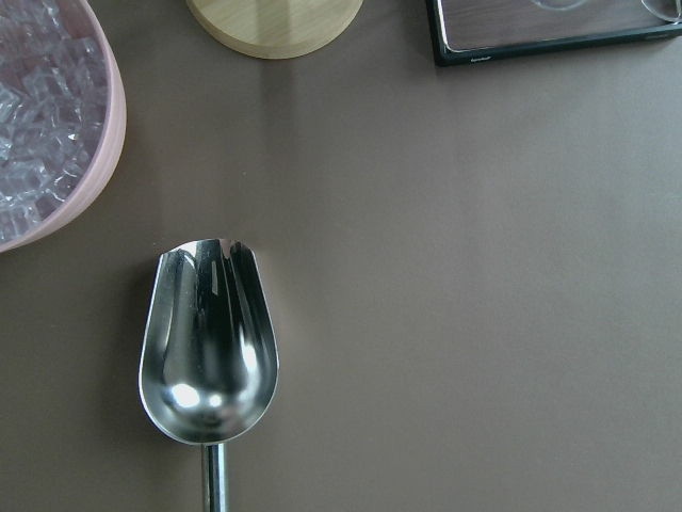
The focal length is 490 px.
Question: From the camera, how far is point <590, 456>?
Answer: 39.4 cm

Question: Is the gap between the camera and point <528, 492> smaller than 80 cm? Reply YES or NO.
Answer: YES

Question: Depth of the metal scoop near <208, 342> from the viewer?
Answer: 36.1 cm

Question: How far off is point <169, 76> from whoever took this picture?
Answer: 39.3 cm

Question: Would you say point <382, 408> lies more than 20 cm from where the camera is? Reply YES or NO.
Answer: YES

